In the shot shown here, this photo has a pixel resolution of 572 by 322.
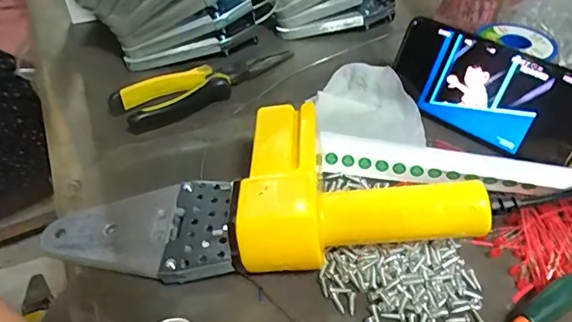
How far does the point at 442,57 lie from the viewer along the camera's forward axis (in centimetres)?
40.9

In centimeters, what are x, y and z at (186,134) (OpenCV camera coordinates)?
(-8.5, -2.3, 40.1)

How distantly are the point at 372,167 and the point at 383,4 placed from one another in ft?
0.854

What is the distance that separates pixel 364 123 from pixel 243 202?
0.576 feet

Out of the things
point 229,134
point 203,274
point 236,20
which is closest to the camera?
point 203,274

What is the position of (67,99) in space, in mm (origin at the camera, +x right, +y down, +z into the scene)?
(-205, -57, 443)

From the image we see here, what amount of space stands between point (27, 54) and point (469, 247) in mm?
717

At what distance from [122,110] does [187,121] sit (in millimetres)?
63

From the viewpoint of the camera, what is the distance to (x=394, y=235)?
0.278 meters

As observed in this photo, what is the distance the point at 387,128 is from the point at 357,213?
0.153m

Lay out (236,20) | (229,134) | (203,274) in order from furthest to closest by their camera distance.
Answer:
(236,20), (229,134), (203,274)

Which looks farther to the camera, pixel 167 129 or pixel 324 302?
pixel 167 129

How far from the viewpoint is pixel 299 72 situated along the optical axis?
19.04 inches

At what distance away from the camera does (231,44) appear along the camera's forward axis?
483 mm

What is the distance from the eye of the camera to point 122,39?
1.470ft

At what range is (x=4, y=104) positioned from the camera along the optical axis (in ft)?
2.867

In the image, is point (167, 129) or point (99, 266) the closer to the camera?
point (99, 266)

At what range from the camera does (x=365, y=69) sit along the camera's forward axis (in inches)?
17.84

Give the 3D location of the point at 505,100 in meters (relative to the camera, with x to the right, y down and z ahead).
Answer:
(0.177, -0.049, 0.383)

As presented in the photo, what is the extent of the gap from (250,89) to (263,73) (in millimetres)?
31

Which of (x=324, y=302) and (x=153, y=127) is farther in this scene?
(x=153, y=127)

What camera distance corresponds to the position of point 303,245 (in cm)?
27.5

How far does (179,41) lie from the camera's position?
0.462 meters
